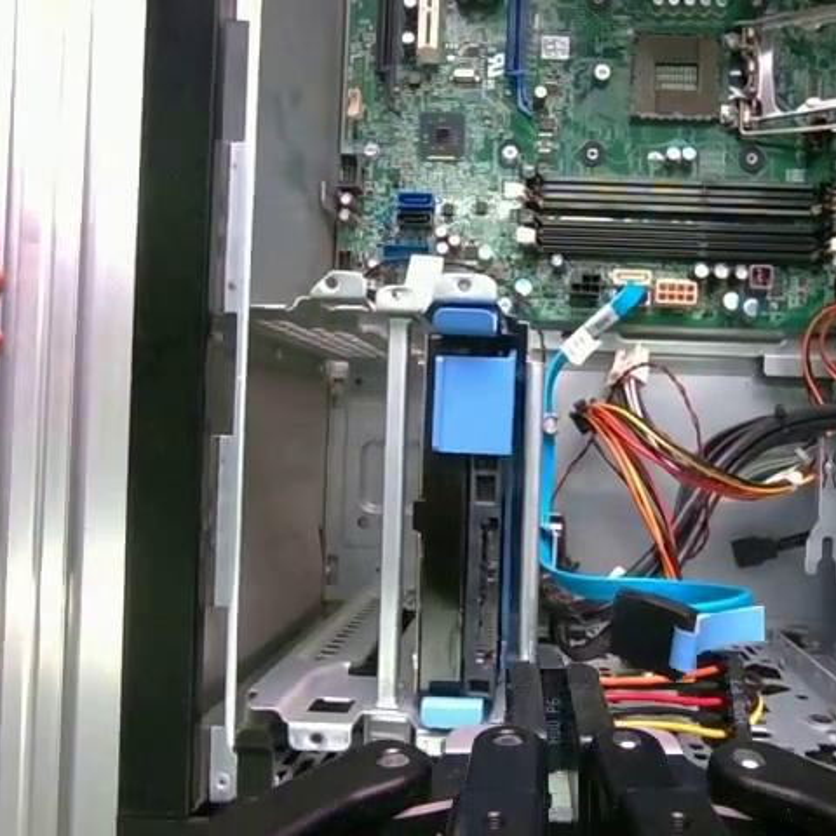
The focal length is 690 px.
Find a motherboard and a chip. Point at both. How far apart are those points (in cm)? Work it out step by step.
Motherboard: pixel (556, 147), depth ≈ 32.7 cm
Chip: pixel (676, 70), depth ≈ 32.4 cm
Gap across the image ≈ 6.7 cm
Depth gap = 32.7 − 32.4 = 0.3 cm
Straight-line distance = √(gap across the image² + depth gap²) = √(6.7² + 0.3²) = 6.7 cm
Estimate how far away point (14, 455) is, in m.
0.35
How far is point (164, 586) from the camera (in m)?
0.17
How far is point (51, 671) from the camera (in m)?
0.35
